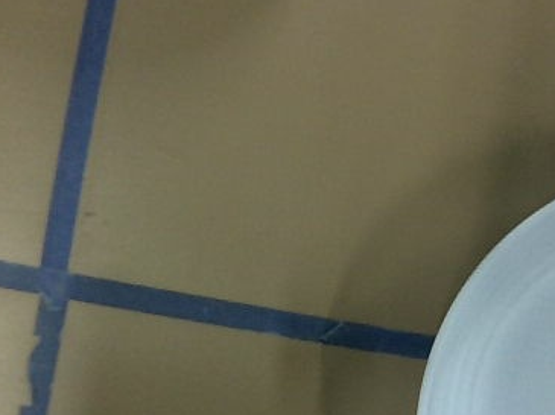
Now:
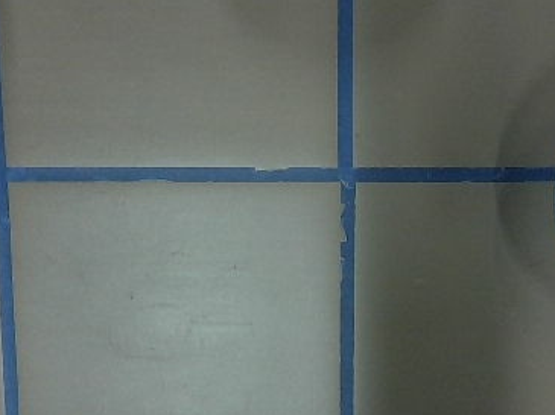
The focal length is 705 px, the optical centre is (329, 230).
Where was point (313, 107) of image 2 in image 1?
[14, 148]
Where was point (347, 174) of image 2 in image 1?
[55, 282]
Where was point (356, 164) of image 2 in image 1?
[75, 268]
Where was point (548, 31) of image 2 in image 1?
[454, 101]
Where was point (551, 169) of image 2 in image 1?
[422, 338]
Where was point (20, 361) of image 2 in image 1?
out of view
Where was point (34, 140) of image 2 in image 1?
out of view
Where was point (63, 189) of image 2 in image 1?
out of view
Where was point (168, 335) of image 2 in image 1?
out of view
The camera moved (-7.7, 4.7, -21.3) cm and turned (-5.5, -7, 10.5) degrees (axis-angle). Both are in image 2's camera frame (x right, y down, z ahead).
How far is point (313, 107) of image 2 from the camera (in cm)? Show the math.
Match in image 1: (14, 148)
Lens distortion: small
Corrected for the turn = (14, 148) rotated by (5.5, 7, -10.5) degrees = (94, 134)
Shift in x = 94 − 313 = -219 px
Pixels from centre = 94 − 329 = -235 px
Depth = (focal length × move right − pixels from centre × move ahead) ÷ shift = (705 × (-7.7) − (-235) × (-21.3)) ÷ (-219) = (-5428.5 − 5005.5) ÷ (-219) = -10434 ÷ (-219) = 47.6 cm
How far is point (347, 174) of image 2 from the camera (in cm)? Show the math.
Match in image 1: (55, 282)
Lens distortion: small
Corrected for the turn = (55, 282) rotated by (5.5, 7, -10.5) degrees = (158, 253)
Shift in x = 158 − 347 = -189 px
Pixels from centre = 158 − 329 = -171 px
Depth = (focal length × move right − pixels from centre × move ahead) ÷ shift = (705 × (-7.7) − (-171) × (-21.3)) ÷ (-189) = (-5428.5 − 3642.3) ÷ (-189) = -9070.8 ÷ (-189) = 48.0 cm
